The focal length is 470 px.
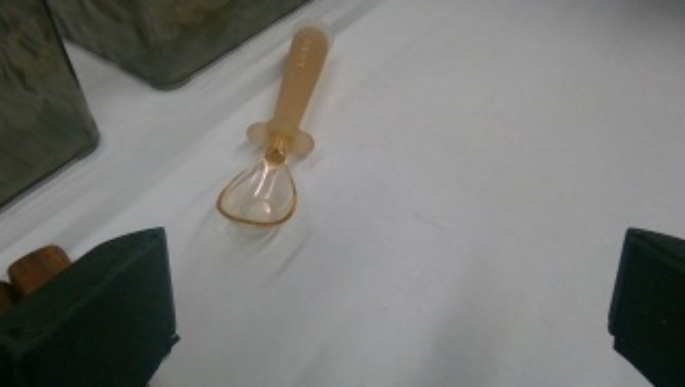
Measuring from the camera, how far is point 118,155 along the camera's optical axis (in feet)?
0.62

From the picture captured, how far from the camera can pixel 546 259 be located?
171 mm

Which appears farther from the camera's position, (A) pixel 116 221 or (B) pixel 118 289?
(A) pixel 116 221

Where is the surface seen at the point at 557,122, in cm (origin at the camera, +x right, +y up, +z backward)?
(10.5, 3.4, -22.7)

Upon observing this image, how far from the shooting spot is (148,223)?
6.65 inches

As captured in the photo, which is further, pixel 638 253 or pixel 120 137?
pixel 120 137

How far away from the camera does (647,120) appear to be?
0.768ft

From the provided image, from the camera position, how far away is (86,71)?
8.80 inches

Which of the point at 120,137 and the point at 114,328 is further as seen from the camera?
the point at 120,137

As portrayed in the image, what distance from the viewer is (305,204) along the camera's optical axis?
181 millimetres

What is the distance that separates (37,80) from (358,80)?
139 mm

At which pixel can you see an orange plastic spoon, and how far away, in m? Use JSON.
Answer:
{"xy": [277, 137], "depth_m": 0.191}

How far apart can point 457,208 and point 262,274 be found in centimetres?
8.1

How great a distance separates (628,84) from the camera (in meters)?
0.25

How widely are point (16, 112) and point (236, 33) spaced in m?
0.11

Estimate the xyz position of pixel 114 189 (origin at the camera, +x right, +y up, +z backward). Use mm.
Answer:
(-87, 2, -178)

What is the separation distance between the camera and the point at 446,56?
26.1 cm
